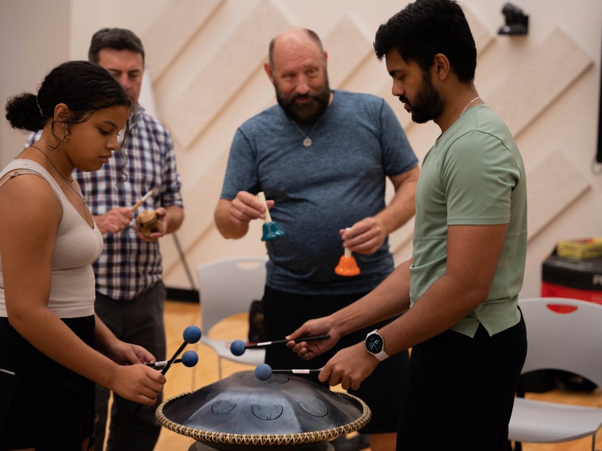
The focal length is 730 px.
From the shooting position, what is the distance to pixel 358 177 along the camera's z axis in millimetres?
2373

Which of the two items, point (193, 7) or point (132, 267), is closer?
point (132, 267)

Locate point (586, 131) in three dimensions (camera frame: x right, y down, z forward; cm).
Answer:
(167, -55, 429)

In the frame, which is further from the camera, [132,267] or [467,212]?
[132,267]

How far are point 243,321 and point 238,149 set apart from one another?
2.85 m

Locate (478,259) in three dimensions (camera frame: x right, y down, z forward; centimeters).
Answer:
(35, 7, 145)

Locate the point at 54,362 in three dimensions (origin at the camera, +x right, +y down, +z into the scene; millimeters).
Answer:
(-540, 300, 1579)

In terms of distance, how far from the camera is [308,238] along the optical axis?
92.5 inches

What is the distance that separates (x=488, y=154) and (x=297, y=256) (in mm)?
1028

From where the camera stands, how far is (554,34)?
14.1 ft

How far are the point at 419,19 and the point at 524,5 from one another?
317 cm

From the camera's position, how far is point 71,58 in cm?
502

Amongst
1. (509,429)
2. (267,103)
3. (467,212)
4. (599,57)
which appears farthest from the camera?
(267,103)

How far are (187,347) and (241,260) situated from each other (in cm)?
119

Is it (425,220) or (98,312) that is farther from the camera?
(98,312)

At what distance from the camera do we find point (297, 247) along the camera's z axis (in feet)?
7.73

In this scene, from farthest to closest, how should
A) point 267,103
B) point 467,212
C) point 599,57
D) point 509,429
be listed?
point 267,103 > point 599,57 > point 509,429 > point 467,212

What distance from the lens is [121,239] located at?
8.10 ft

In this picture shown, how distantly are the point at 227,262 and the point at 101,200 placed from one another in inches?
35.6

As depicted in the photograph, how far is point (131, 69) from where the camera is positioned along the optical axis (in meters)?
2.47

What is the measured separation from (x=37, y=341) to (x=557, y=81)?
3657 mm

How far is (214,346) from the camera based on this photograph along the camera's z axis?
10.5ft

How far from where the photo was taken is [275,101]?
5.17 meters
